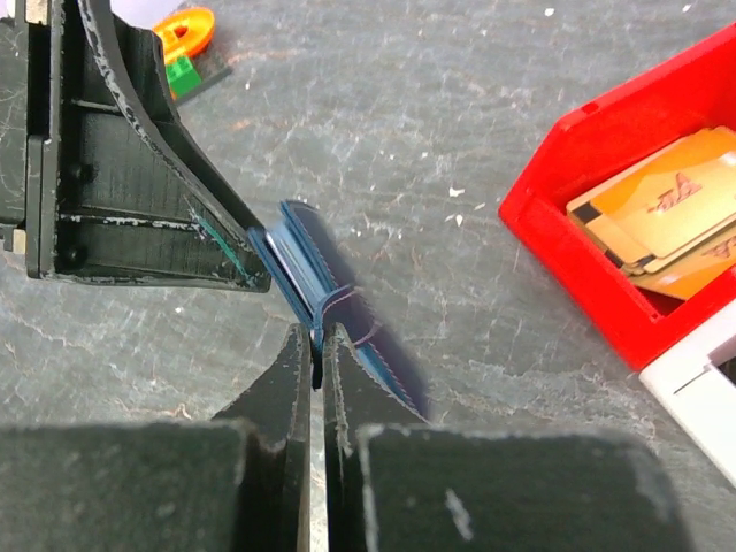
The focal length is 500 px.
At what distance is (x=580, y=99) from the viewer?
38.0 centimetres

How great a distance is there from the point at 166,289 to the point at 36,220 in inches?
9.42

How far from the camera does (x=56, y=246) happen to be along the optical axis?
16.2 centimetres

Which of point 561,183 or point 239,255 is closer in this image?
point 239,255

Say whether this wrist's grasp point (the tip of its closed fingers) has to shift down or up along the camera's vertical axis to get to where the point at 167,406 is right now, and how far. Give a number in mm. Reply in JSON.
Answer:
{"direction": "down", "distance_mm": 74}

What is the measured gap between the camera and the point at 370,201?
1.252 feet

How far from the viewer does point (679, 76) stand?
0.912ft

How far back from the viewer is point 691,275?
0.269 m

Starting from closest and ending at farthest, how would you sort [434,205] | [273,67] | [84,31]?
[84,31]
[434,205]
[273,67]

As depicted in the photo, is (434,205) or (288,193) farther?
(288,193)

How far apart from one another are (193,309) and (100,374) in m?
0.087

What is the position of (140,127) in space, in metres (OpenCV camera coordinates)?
(-0.077, -0.051, 0.162)

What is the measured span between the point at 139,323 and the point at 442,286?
23.6 cm

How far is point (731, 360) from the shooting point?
257mm

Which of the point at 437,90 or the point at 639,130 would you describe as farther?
the point at 437,90

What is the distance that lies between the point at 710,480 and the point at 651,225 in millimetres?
133

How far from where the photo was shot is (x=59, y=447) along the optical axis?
0.103 feet

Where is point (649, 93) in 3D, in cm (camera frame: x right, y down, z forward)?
(14.9, -9.8, 27.8)

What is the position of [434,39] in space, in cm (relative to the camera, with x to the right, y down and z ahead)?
(5.9, -21.6, 46.0)

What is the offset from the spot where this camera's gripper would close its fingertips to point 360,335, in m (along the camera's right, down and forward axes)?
(0.012, 0.002, 0.017)

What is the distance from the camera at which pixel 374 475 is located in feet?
0.107

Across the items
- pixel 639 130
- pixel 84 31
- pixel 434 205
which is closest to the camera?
pixel 84 31

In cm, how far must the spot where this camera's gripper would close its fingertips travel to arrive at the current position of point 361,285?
19.8

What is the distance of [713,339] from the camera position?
22.1 centimetres

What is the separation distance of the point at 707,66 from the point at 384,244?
207mm

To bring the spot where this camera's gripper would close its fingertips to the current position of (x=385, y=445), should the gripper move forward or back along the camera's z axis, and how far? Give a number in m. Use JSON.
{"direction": "back", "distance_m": 0.115}

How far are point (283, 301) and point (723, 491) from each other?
0.264m
